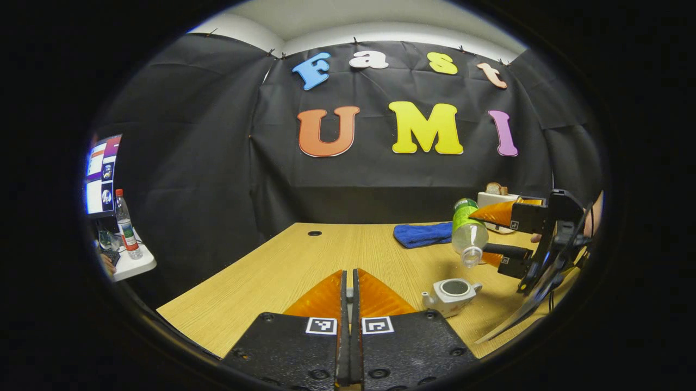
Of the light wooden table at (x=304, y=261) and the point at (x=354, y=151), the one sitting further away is the point at (x=354, y=151).
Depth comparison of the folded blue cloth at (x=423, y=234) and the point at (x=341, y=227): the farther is the point at (x=341, y=227).
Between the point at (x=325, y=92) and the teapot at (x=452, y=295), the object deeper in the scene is the point at (x=325, y=92).
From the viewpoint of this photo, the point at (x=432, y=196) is 66cm away.
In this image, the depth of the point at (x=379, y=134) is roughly 69cm.
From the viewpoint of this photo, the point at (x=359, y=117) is 70cm away.
